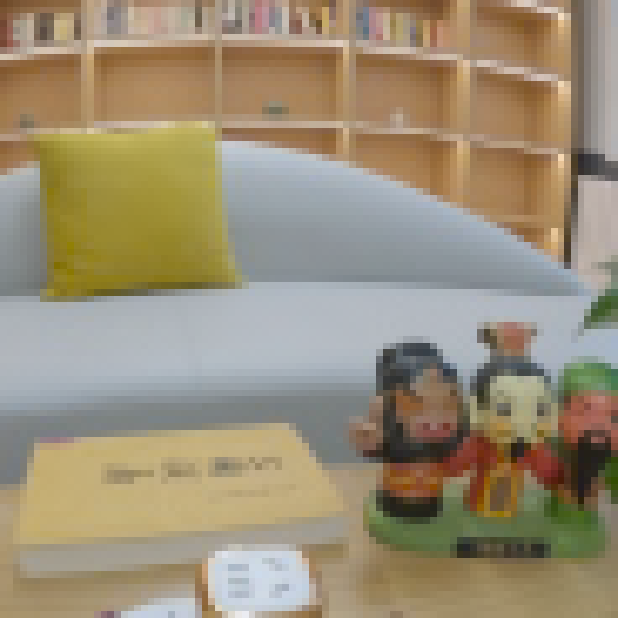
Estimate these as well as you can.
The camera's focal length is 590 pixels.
Input: Along the viewing direction, how far away is the spot at column 251, row 77? In feet, please.
Output: 8.3
Input: Report the depth value at the spot at column 157, row 534. In feet, please.
Output: 1.0
Input: Can you tell if the spot at column 325, row 540 is more than 2 ft away from the camera?
Output: No.
Input: please estimate depth for the spot at column 560, row 238
In feet, please.
Output: 9.1
Input: Tell me if the spot at column 157, row 23 is beyond 10 ft from the camera.
Output: No.
Input: From the viewpoint of this shot, is the spot at column 413, row 144 under 5.1 ft away?
Output: No.
